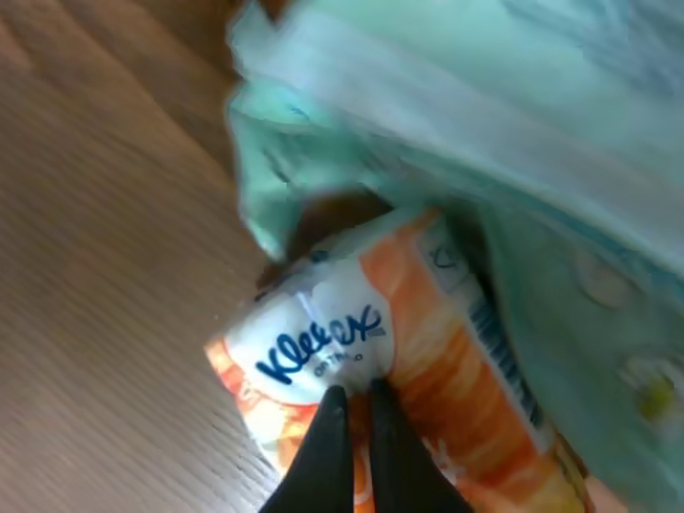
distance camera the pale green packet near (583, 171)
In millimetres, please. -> 84 mm
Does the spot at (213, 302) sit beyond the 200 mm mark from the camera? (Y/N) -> N
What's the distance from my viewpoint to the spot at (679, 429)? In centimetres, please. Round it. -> 9 cm
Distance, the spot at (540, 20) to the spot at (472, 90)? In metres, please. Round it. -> 0.02 m
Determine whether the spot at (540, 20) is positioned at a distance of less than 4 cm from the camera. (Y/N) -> N
